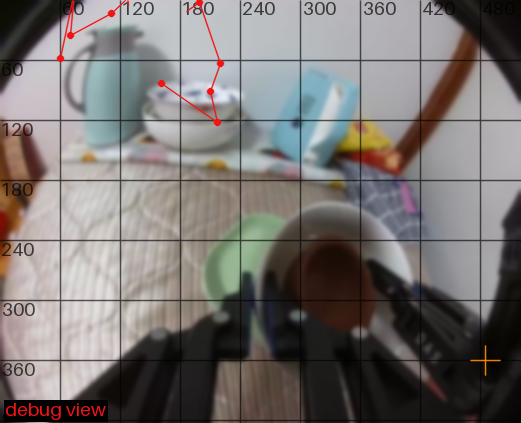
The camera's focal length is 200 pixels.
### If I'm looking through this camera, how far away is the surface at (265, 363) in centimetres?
~19.1 centimetres

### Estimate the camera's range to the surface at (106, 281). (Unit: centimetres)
~18.4 centimetres

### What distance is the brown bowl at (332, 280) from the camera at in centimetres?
~12.6 centimetres

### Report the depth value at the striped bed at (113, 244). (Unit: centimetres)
~21.2 centimetres

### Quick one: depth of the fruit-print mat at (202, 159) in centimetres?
~31.2 centimetres

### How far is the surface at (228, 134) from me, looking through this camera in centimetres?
~30.6 centimetres

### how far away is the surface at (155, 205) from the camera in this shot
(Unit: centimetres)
~26.3 centimetres

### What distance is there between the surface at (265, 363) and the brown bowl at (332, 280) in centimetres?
~14.3 centimetres

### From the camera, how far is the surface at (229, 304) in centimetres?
~8.9 centimetres

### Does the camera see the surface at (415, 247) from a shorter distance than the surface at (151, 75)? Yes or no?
no

